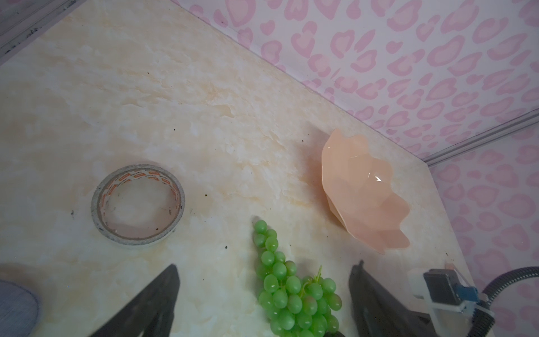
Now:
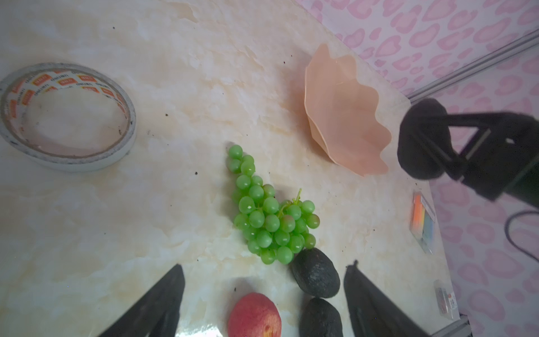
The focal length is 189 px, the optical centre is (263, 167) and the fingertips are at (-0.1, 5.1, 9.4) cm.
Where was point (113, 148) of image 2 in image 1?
[166, 229]
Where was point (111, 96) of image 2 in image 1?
[167, 183]
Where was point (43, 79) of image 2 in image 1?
[125, 176]
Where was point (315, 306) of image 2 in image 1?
out of view
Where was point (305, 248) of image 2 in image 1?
[327, 331]
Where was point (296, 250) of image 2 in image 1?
[318, 335]
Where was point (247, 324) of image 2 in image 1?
out of view
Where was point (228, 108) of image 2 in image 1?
[255, 185]
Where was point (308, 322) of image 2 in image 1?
out of view
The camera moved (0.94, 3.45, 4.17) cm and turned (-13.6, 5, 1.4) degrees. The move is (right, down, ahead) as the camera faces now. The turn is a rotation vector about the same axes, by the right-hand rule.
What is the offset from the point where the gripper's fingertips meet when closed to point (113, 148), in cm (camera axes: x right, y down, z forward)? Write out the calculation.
In image 1: (166, 229)
Lens distortion: small
Without the rotation = (166, 229) rotated by (13.6, -5, -1.4) degrees = (151, 186)
Shift in x = 151 - 113 = 38 px
Pixels from centre = 151 - 263 = -112 px
Depth = (focal length × move right - pixels from centre × move ahead) / shift = (189 × 0.94 - (-112) × 4.17) / 38 = (177.66 - (-467.04)) / 38 = 644.7 / 38 = 17.0 cm
Right of the camera = (x - centre x) × depth / focal length = (113 - 263) × 17.0 / 189 = -13.5 cm
Down from the camera = (y - centre y) × depth / focal length = (148 - 167) × 17.0 / 189 = -1.7 cm
From the fingertips = (right, down, depth) - fingertips = (-13.5, -1.7, 17.0) - (-0.1, 5.1, 9.4) = (-13.4, -6.8, 7.6) cm
Between the fingers? no
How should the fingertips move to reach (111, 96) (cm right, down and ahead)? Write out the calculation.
In image 1: (167, 183)
Lens distortion: small, but non-square pixels can throw off triangulation
Depth by eye ≈ 19.8 cm
Right of the camera ≈ -16.0 cm
Down from the camera ≈ -7.0 cm
From the fingertips = (right, down, depth) - fingertips = (-16.0, -7.0, 19.8) - (-0.1, 5.1, 9.4) = (-15.9, -12.1, 10.4) cm
Between the fingers? no
